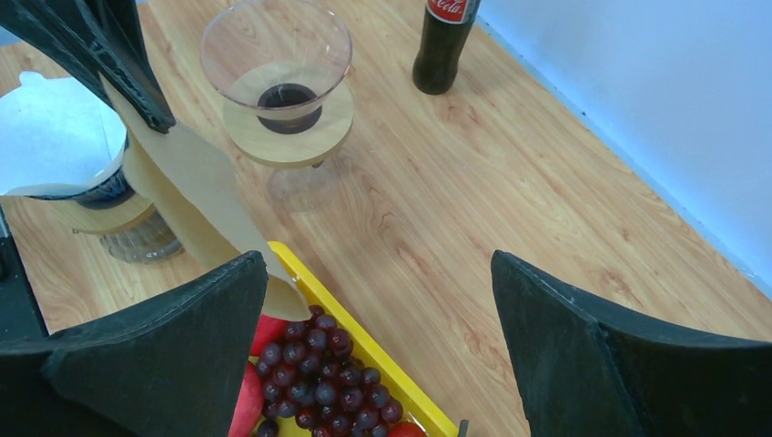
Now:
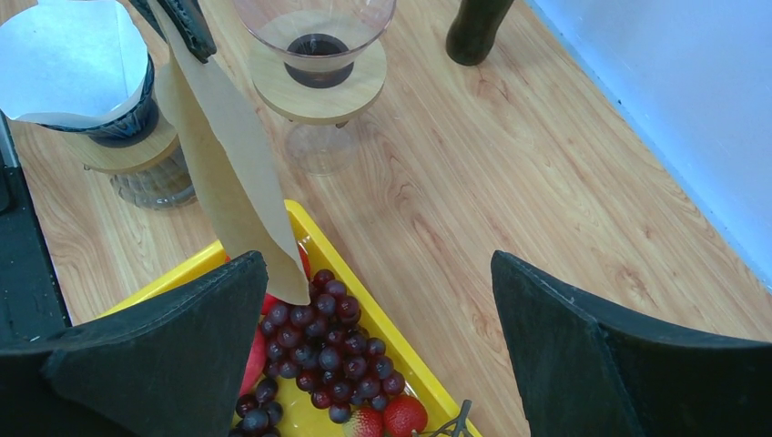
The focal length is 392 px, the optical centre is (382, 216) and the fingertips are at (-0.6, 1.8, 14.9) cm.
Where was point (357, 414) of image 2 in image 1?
out of view
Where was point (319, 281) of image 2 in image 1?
[310, 318]
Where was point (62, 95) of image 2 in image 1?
[48, 165]
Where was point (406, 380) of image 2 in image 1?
[404, 406]
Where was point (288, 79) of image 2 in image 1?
[261, 129]
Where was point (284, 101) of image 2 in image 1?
[259, 149]
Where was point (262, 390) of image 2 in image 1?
[263, 432]
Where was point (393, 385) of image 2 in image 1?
[391, 413]
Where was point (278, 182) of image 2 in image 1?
[255, 225]
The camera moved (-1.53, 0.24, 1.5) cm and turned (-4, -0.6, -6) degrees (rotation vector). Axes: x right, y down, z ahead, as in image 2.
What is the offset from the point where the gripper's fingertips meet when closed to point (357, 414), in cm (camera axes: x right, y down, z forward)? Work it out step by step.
Same point in image 1: out of view, so can't triangulate
Depth: about 34.8 cm
Right of the camera: about -2.2 cm
Down from the camera: about 17.8 cm
From the fingertips = (right, down, depth) - fingertips = (-2.2, 17.8, 34.8) - (-0.6, 1.8, 14.9) = (-1.6, 16.0, 19.9) cm
Would the fingertips close on that exact spot? no
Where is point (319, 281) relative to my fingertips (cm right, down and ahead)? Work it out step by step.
Same point in image 1: (310, 318)
Lens distortion: small, but there's too little parallax to triangulate reliably
Depth: about 36.4 cm
Right of the camera = (x - centre x) * depth / focal length = (319 - 382) * 36.4 / 392 = -5.8 cm
Down from the camera = (y - centre y) * depth / focal length = (281 - 216) * 36.4 / 392 = 6.0 cm
From the fingertips = (right, down, depth) - fingertips = (-5.8, 6.0, 36.4) - (-0.6, 1.8, 14.9) = (-5.2, 4.2, 21.5) cm
Would the fingertips close on that exact spot? no
